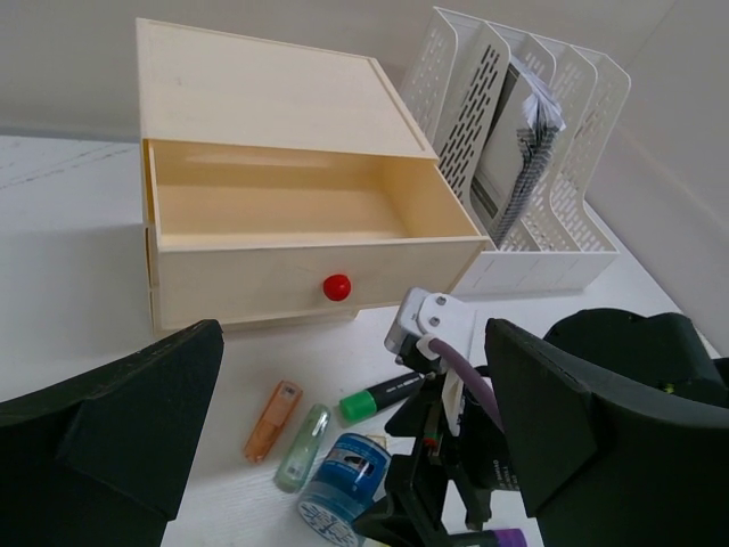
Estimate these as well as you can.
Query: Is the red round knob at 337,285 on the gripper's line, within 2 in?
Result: no
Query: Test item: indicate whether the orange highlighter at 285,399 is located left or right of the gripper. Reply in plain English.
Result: With the gripper as reference, the orange highlighter at 285,399 sits to the left.
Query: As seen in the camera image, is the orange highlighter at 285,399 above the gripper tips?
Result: No.
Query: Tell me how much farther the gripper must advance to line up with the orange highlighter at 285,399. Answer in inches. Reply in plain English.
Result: Along where the gripper points, the separation between its tips and the orange highlighter at 285,399 is 4.1 in.
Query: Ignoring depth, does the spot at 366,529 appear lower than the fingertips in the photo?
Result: Yes.
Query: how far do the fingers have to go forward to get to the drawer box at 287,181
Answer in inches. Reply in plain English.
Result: Along the tool axis, the drawer box at 287,181 sits beyond the tool tip by 9.5 in.
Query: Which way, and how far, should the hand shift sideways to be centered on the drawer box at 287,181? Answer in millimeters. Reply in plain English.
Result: For the fingers to line up with the drawer box at 287,181, the hand should shift 66 mm left.
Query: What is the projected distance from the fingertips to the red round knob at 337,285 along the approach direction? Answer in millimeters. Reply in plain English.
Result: The forward offset of the red round knob at 337,285 from the gripper's fingertips along the gripper's pointing direction is 104 mm.
